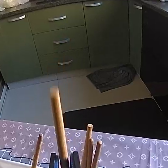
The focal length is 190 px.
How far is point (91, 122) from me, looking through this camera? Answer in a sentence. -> The distance from the camera to point (91, 122) comes out to 1.40 m.
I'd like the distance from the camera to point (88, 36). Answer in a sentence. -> Seen from the camera, point (88, 36) lies at a depth of 1.69 m.
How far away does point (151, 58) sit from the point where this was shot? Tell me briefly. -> The range from the camera to point (151, 58) is 1.38 m.
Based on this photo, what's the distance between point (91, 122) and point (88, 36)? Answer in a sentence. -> The direct distance between point (91, 122) and point (88, 36) works out to 0.77 m.
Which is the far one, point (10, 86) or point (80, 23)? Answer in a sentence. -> Of the pair point (10, 86) and point (80, 23), the one farther out is point (10, 86).
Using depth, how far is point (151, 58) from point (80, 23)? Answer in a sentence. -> A straight line from point (151, 58) to point (80, 23) would be 0.66 m long.
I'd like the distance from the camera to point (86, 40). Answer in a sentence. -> The distance from the camera to point (86, 40) comes out to 1.71 m.
